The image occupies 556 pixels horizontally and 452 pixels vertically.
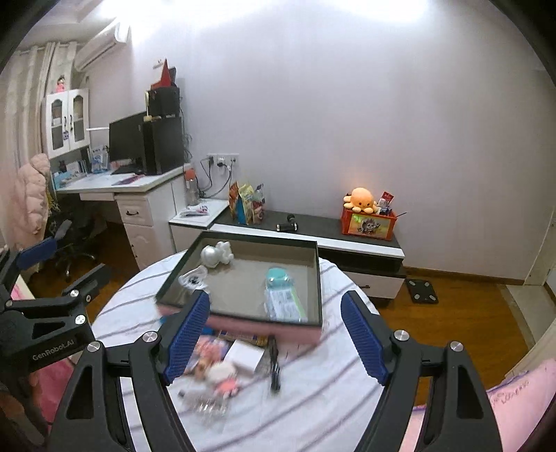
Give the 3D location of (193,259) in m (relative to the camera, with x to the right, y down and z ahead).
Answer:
(-0.182, 0.047, 0.462)

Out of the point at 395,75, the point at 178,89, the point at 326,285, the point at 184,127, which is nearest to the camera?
the point at 326,285

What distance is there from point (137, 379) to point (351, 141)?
1.403 m

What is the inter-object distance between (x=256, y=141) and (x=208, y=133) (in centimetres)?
36.5

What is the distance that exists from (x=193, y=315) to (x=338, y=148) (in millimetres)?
1348

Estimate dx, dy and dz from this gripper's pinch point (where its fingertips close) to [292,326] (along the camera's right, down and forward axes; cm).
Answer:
(2.7, 9.2, 16.7)

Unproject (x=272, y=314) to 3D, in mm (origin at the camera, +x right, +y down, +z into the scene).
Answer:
(-2, 125, 340)

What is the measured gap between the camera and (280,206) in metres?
1.487

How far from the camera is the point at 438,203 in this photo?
1.199 metres

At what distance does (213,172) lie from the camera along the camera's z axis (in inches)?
57.36

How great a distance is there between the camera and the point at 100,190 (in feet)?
3.519

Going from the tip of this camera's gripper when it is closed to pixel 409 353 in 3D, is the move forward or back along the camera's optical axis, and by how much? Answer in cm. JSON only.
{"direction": "back", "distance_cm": 6.8}

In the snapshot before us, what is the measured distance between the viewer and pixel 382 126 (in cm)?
107.4

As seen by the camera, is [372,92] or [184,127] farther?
[184,127]

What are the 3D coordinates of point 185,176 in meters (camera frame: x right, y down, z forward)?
(-0.621, -0.437, 1.374)

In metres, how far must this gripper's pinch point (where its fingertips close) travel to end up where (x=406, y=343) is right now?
0.082

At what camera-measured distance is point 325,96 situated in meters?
1.067

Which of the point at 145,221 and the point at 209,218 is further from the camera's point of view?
the point at 209,218

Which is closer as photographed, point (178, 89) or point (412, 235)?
point (178, 89)

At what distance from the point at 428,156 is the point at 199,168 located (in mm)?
1621

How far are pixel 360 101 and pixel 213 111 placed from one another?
3.159 feet

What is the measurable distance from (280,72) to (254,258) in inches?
47.22

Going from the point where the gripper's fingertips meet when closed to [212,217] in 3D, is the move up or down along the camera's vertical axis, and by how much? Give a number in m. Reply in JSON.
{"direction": "up", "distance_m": 0.174}

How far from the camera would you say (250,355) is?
28.1cm

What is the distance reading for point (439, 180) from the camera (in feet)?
3.688

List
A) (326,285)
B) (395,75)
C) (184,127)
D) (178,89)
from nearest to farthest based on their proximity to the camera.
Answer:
(326,285) < (395,75) < (178,89) < (184,127)

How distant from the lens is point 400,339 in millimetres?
69
